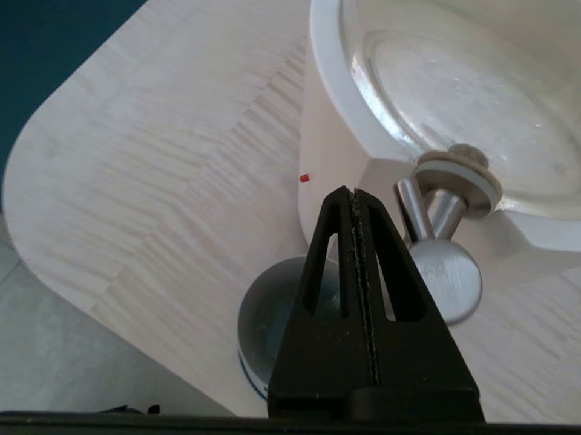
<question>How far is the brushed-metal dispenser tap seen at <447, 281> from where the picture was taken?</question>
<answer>About 105 millimetres from the camera.</answer>
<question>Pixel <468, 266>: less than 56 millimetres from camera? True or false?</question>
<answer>false</answer>
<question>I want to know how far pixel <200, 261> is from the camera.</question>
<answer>371 millimetres, roughly.</answer>
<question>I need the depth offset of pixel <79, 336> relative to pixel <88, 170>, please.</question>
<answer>About 716 millimetres.</answer>
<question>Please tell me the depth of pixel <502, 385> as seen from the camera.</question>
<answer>Somewhere near 314 millimetres.</answer>
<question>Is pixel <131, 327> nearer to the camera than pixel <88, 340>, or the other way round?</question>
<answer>Closer: pixel <131, 327></answer>
